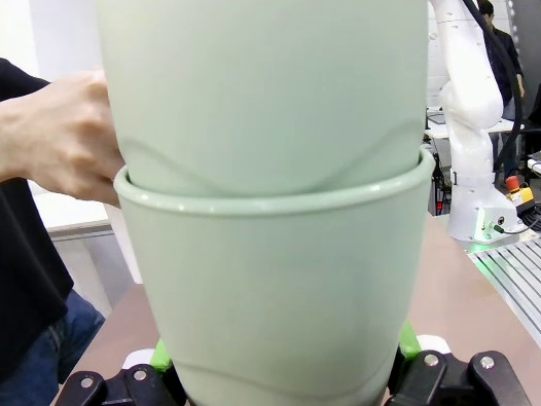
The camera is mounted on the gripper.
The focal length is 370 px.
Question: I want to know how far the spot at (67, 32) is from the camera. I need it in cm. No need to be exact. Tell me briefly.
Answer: Somewhere near 184 cm.

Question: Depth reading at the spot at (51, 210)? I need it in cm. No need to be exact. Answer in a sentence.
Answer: I'd say 129 cm.

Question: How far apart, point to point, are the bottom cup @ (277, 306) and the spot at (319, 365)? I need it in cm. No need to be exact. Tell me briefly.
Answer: Just about 2 cm.

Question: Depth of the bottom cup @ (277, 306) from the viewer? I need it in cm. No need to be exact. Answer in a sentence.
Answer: The bottom cup @ (277, 306) sits about 7 cm away.

